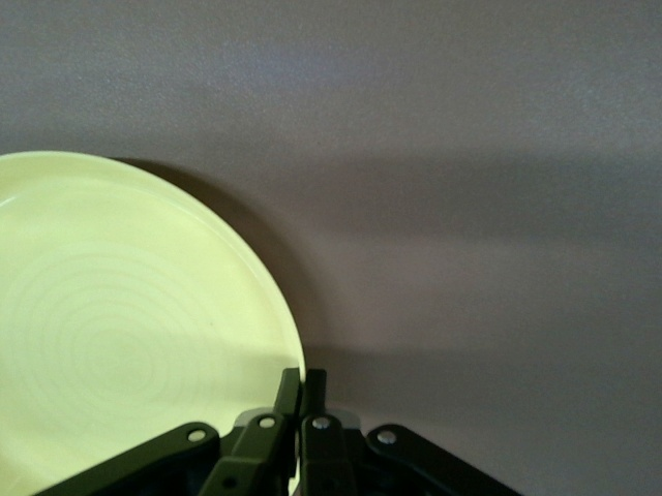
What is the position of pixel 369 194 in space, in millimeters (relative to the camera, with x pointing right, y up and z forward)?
(13, 20, 149)

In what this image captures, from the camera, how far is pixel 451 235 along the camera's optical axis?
0.151 metres

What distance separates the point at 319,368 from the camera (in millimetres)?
171

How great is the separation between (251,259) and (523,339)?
0.112 m

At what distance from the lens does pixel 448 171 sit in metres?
0.145

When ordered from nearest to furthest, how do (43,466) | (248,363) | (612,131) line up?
(612,131) → (248,363) → (43,466)

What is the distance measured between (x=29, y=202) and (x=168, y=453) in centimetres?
11.7

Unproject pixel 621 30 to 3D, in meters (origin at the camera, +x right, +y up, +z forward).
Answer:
(0.093, 0.071, 0.129)

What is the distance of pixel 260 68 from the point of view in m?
0.140

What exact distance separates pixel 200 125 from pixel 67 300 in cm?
9.4

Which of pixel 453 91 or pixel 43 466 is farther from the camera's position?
pixel 43 466

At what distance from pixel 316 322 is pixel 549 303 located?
3.64 inches

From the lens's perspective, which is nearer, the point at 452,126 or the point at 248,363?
the point at 452,126

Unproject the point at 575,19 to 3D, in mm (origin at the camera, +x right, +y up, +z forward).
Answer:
(79, 75, 129)

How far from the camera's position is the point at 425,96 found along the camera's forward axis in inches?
5.47

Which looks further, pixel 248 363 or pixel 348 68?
pixel 248 363

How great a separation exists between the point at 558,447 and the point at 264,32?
8.03 inches

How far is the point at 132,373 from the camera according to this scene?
6.90 inches

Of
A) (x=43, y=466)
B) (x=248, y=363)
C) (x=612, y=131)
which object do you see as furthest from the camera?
(x=43, y=466)

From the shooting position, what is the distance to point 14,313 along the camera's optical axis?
0.171 metres

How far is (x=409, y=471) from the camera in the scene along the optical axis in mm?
98

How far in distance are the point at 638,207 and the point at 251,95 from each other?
0.476ft

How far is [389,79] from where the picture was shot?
0.454 ft
